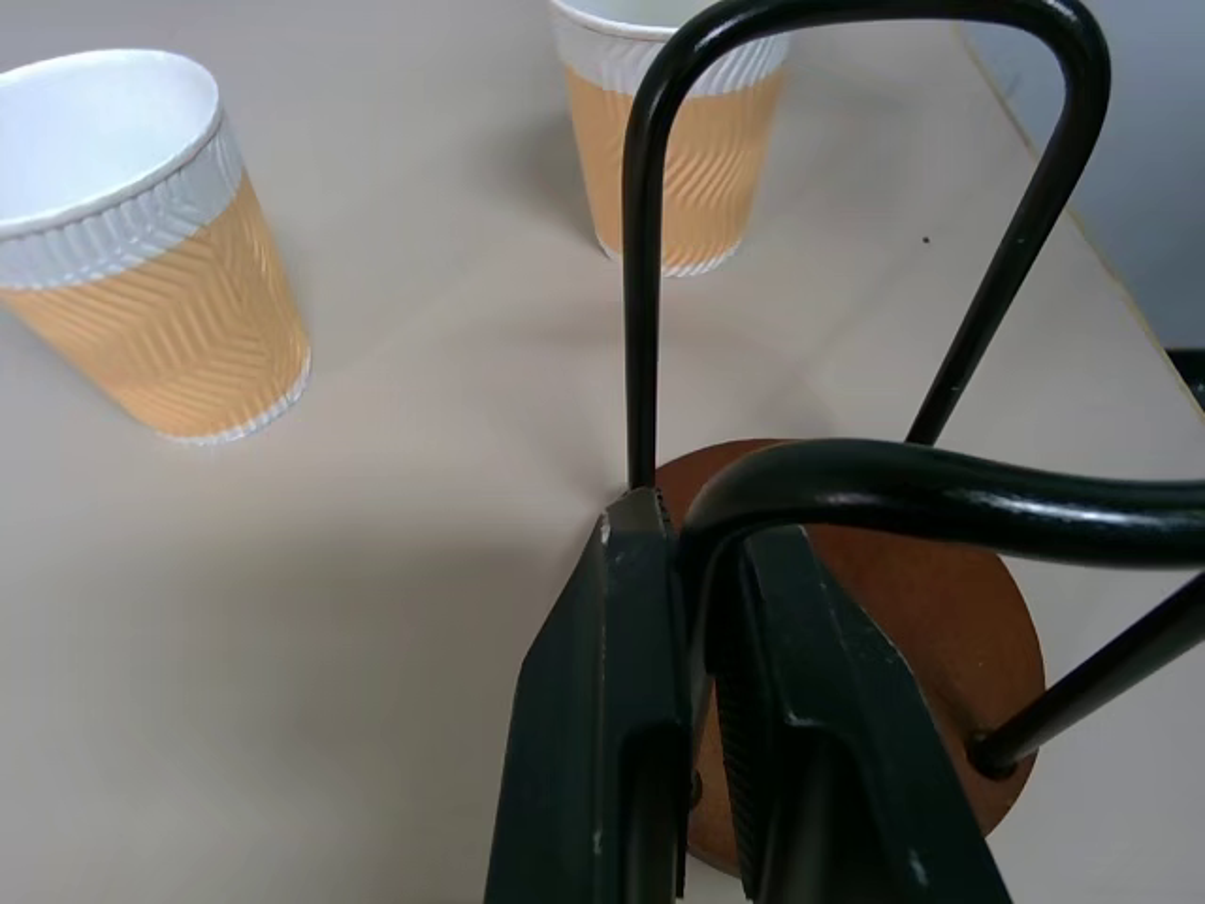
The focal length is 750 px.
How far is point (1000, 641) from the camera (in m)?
0.17
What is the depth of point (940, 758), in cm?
5.7
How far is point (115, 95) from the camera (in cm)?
20.3
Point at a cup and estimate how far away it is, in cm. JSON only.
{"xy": [140, 262], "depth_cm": 17.3}
